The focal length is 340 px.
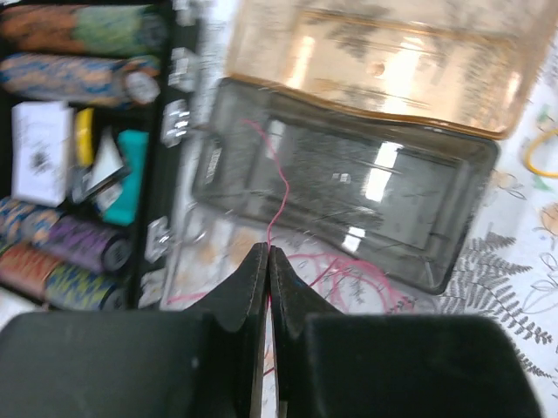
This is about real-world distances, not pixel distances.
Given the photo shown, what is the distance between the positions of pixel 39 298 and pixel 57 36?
238mm

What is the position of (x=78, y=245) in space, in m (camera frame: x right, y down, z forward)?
(-0.166, 0.028, 0.289)

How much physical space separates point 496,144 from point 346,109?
0.083 m

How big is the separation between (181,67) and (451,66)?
19.1 cm

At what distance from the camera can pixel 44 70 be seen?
297 millimetres

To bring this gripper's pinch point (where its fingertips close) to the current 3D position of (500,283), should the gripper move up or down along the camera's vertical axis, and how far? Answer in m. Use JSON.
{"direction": "down", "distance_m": 0.027}

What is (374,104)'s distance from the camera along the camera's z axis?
0.239 metres

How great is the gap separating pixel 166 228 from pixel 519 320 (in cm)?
25.9

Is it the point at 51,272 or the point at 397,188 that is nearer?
the point at 397,188

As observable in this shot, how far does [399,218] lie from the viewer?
9.30 inches

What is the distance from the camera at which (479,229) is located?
219mm

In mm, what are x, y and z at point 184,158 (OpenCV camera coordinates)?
(-76, -46, 297)

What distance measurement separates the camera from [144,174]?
0.269 metres

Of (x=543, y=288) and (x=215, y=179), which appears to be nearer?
(x=543, y=288)

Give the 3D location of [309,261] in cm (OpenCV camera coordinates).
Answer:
(2.8, 3.8, 26.2)

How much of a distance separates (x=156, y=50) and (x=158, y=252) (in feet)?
0.531

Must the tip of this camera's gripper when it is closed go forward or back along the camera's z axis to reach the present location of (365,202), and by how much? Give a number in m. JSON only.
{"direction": "forward", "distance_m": 0.095}

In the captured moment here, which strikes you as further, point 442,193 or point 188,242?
point 188,242

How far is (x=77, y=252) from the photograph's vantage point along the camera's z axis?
29.0cm

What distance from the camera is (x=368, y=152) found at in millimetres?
242

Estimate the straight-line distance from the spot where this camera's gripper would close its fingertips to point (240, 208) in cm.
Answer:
13.0

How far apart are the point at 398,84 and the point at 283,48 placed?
0.090 m

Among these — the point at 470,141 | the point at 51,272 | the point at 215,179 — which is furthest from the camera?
the point at 51,272

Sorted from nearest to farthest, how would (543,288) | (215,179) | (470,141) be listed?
(470,141) < (543,288) < (215,179)

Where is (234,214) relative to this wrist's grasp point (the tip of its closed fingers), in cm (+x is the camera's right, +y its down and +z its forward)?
(-2.2, -1.6, 6.6)

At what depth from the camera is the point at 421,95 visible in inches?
8.97

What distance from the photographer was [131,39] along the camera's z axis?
10.44 inches
